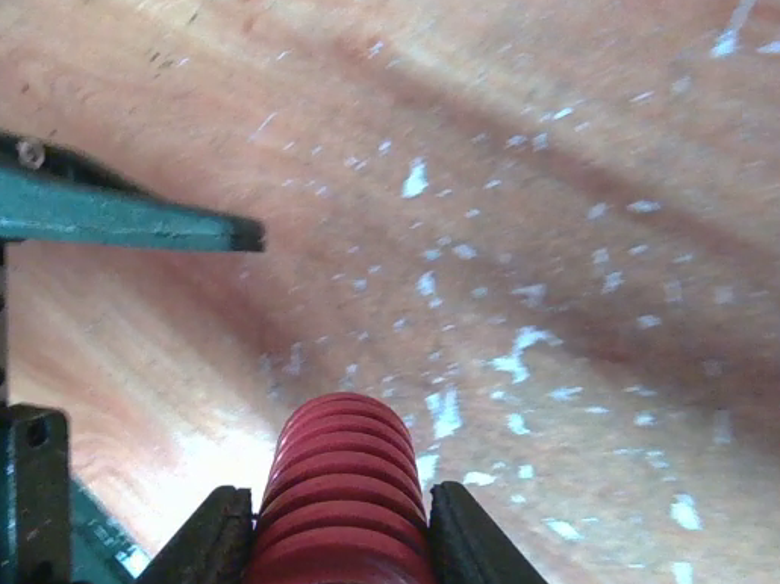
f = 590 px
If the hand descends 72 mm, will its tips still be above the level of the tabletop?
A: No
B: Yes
B
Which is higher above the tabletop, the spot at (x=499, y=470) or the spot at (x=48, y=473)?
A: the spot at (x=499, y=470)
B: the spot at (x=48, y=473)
B
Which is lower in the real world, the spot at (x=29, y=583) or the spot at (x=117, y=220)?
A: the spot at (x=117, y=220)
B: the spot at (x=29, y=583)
B
